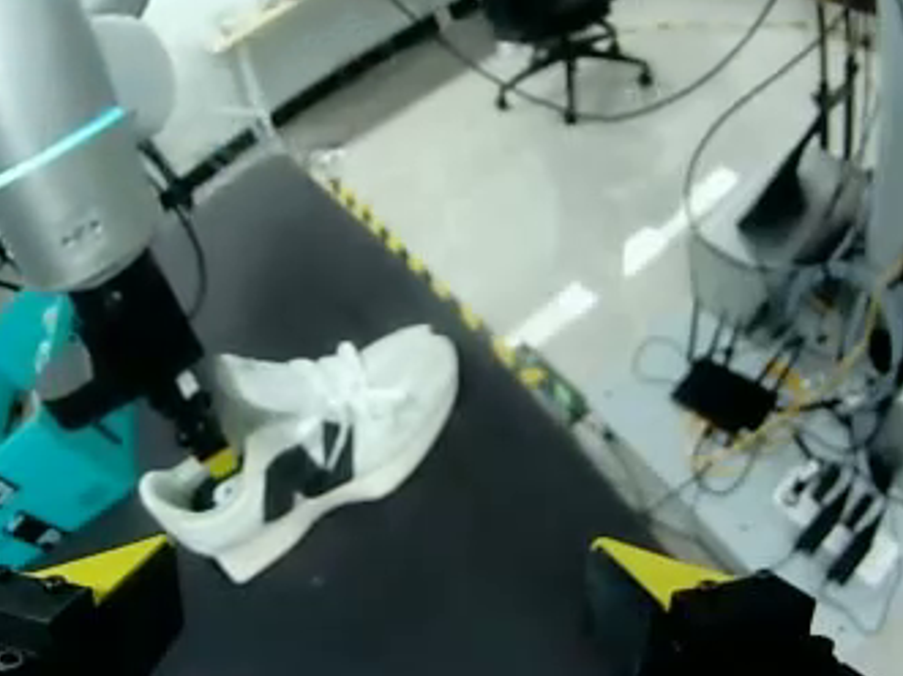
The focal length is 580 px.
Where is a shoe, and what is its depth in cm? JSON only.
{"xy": [345, 423], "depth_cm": 44.6}
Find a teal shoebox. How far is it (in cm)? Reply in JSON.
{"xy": [12, 483], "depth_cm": 54.3}
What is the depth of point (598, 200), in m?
1.703
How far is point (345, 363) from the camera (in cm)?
47.3
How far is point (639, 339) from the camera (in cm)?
132.1
